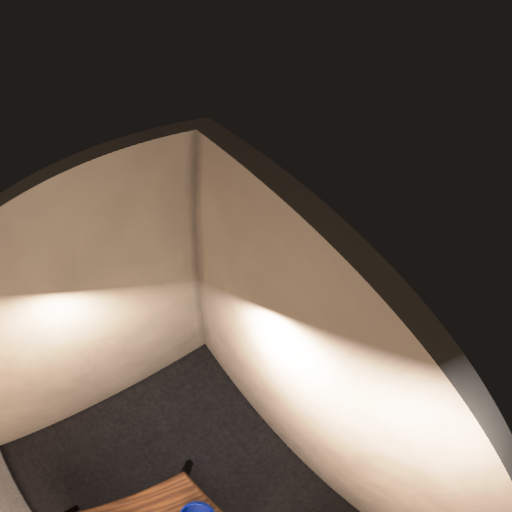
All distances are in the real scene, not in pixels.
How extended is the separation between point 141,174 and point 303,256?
47.5 cm

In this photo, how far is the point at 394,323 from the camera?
31.3 cm

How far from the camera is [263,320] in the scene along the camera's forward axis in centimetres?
72.8

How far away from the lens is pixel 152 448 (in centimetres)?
149.0

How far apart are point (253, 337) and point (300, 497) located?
2260 mm

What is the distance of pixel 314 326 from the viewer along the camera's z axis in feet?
1.66

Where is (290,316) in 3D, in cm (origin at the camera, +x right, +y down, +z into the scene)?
(9.0, 15.8, 57.5)

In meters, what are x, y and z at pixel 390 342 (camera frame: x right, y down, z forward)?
(0.237, 0.152, 0.332)

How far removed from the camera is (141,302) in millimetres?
979

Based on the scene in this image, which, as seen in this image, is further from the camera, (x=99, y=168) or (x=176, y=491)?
(x=176, y=491)

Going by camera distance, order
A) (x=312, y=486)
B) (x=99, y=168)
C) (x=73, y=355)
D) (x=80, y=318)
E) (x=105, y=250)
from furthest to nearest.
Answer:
(x=312, y=486) > (x=73, y=355) > (x=80, y=318) > (x=105, y=250) > (x=99, y=168)

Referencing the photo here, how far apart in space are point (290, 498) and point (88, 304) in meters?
2.58

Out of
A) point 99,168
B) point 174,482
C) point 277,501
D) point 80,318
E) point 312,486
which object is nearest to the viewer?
point 99,168

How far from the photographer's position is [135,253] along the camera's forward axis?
2.428 feet

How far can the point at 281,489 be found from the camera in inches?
55.69

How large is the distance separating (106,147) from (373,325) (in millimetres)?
718

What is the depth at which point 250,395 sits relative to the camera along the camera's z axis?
1693 millimetres

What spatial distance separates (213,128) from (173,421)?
94.49 inches

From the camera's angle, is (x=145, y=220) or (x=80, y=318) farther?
(x=80, y=318)

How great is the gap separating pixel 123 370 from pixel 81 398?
597mm

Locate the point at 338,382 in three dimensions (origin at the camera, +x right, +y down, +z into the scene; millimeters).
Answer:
(222, 341, 520)

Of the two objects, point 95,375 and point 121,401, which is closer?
point 95,375

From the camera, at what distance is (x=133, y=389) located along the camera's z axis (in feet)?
5.96
